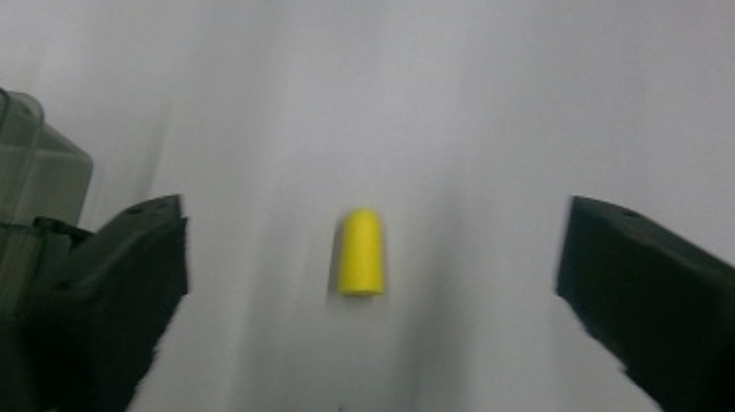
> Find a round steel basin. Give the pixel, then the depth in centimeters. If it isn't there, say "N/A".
N/A
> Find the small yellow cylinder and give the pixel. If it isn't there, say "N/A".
x=363, y=252
